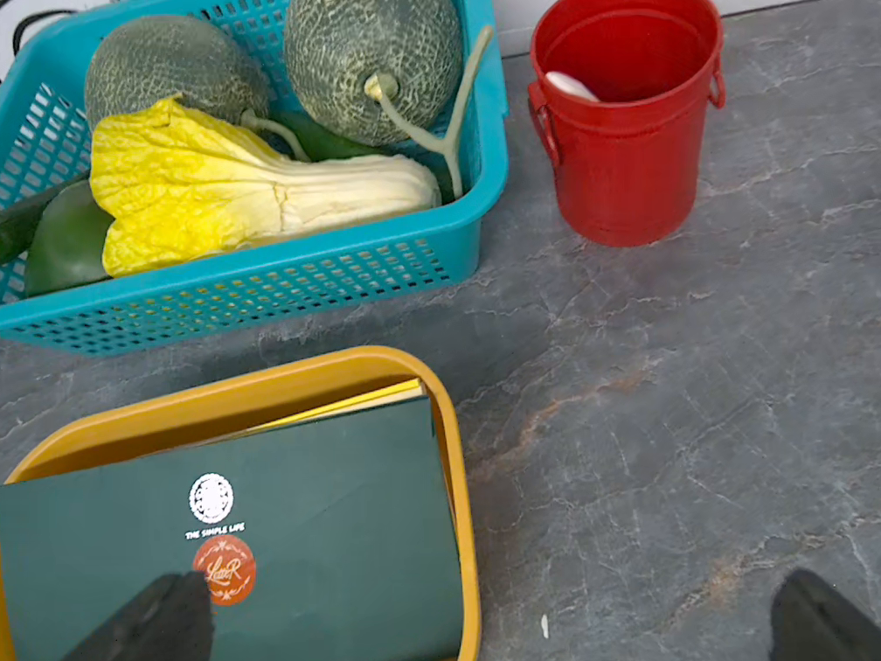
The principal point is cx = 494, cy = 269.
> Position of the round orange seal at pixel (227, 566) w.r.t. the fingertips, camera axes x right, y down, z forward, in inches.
(-4.8, 3.2, 7.1)
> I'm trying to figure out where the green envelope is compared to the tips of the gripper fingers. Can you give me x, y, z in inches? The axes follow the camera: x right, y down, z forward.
(-3.3, 2.2, 7.0)
